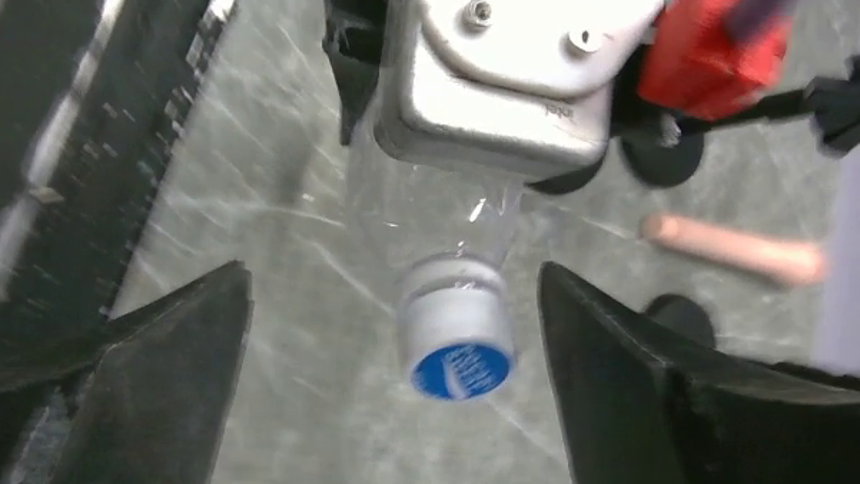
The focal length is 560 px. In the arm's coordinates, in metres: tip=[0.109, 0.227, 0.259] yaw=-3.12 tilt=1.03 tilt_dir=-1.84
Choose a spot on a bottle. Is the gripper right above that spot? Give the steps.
Bottle: at (438, 225)
Going straight down, the gripper lands at: (392, 277)
Offset right in the picture: about 0.014 m
Offset up in the picture: about 0.014 m
Picture right, in the arm's axes = (cos(yaw), sin(yaw)) = (cos(-3.12), sin(-3.12)) = (-1.000, -0.022)
Picture up, in the arm's axes = (-sin(yaw), cos(yaw)) = (0.022, -1.000)
Move = offset right * picture right + offset up * picture up = 0.014 * (-1.000, -0.022) + 0.014 * (0.022, -1.000) = (-0.014, -0.014) m
New position = tip + move = (0.109, 0.227) + (-0.014, -0.014) = (0.095, 0.213) m
Distance to move = sqrt((-0.014)^2 + (-0.014)^2) = 0.01980 m
Lined up (within 0.02 m)? 0.01980 < 0.02, so yes
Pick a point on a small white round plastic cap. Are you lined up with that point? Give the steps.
Small white round plastic cap: at (454, 328)
Going straight down, the gripper lands at: (392, 277)
Offset right in the picture: about 0.009 m
Offset up in the picture: about -0.012 m
Picture right, in the arm's axes = (cos(yaw), sin(yaw)) = (cos(-3.12), sin(-3.12)) = (-1.000, -0.022)
Picture up, in the arm's axes = (-sin(yaw), cos(yaw)) = (0.022, -1.000)
Move = offset right * picture right + offset up * picture up = 0.009 * (-1.000, -0.022) + (-0.012) * (0.022, -1.000) = (-0.009, 0.012) m
New position = tip + move = (0.109, 0.227) + (-0.009, 0.012) = (0.100, 0.239) m
Distance to move = sqrt((-0.009)^2 + 0.012^2) = 0.015 m
Lined up (within 0.02 m)? 0.015 < 0.02, so yes
